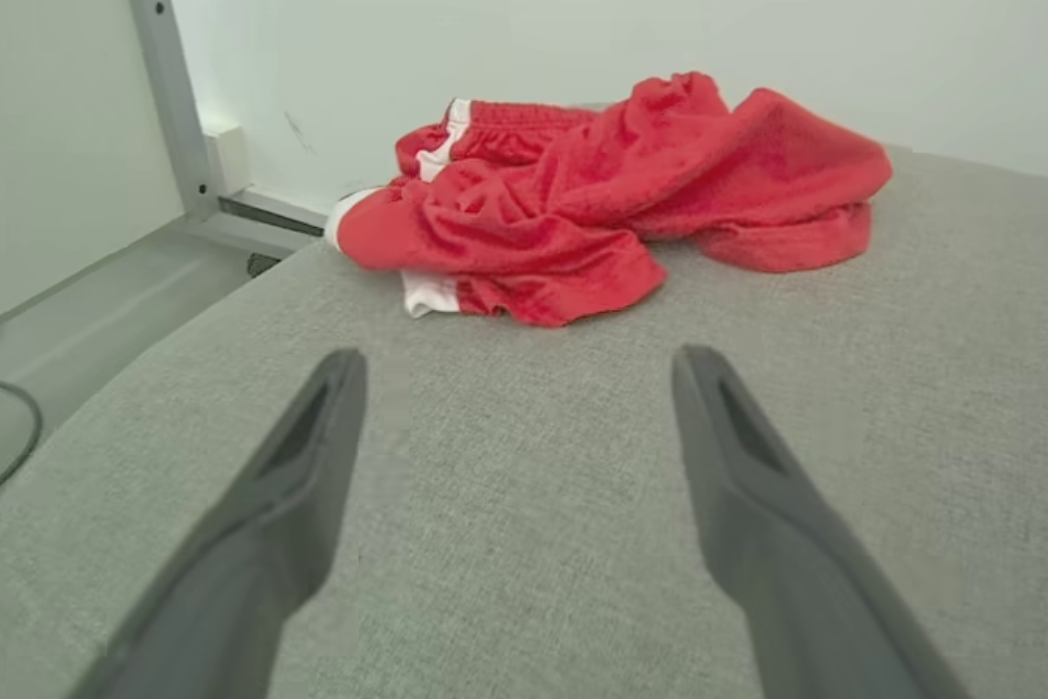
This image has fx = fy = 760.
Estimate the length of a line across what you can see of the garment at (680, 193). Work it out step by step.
Actual size ≈ 27.7 cm
Endpoints: (323, 233), (890, 170)
Size in pixels = √((890 − 323)² + (233 − 170)²) = 570 px
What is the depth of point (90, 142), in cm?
84.7
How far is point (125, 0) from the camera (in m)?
0.838
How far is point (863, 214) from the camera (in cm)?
37.5
